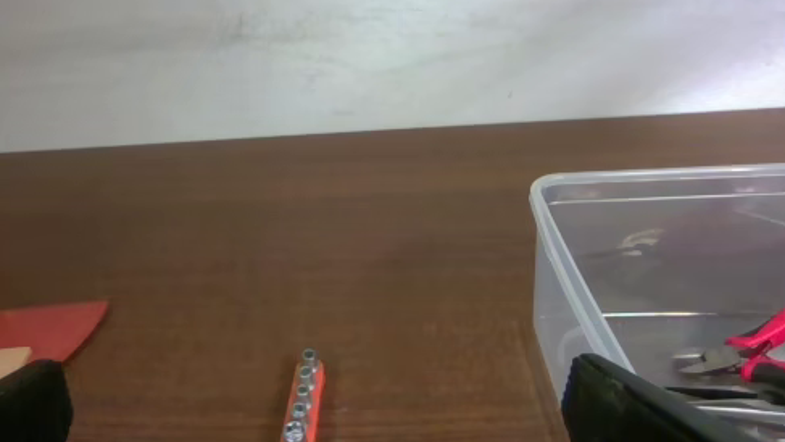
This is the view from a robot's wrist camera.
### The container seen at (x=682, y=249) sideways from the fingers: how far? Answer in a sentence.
Laterally, the container lies away from the gripper tips by 20.9 centimetres to the right.

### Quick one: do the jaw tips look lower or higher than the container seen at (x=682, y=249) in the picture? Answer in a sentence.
The jaw tips are lower in the picture.

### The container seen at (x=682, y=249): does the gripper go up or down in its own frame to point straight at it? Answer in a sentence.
For pointing at the container seen at (x=682, y=249), the required vertical shift in the end effector's frame is down.

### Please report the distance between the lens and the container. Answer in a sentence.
The distance between the lens and the container is 29.9 centimetres.

